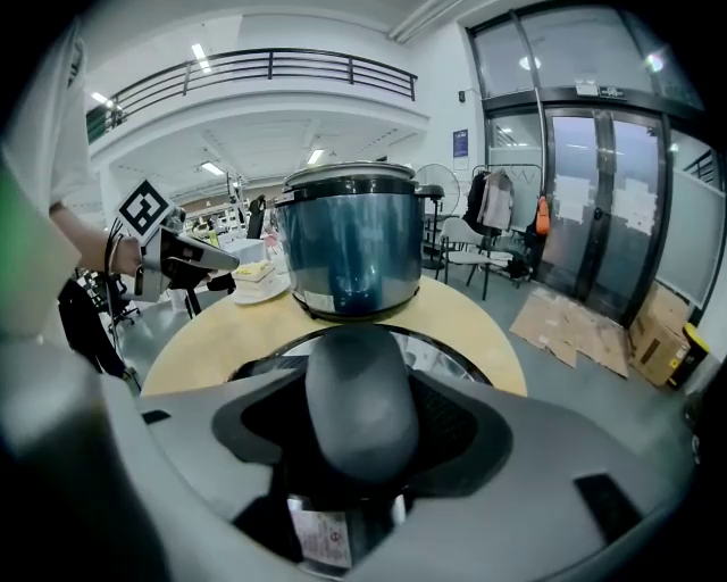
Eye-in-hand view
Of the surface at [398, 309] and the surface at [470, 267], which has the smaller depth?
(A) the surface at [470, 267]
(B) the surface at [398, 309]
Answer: B
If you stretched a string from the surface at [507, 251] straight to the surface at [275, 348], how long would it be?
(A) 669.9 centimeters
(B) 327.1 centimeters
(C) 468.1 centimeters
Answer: B
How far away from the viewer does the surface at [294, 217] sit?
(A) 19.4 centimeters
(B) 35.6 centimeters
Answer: A
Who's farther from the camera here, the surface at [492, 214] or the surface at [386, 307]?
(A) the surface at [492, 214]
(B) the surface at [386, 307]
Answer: A
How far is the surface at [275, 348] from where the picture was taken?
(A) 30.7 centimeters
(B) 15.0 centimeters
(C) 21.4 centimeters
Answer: C
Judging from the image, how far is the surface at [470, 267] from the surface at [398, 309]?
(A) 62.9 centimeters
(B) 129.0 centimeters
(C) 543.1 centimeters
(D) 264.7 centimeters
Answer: D
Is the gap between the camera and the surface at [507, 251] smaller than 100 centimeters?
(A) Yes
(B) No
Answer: B
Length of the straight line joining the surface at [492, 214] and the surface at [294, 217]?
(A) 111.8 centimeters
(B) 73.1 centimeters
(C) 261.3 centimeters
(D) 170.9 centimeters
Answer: C
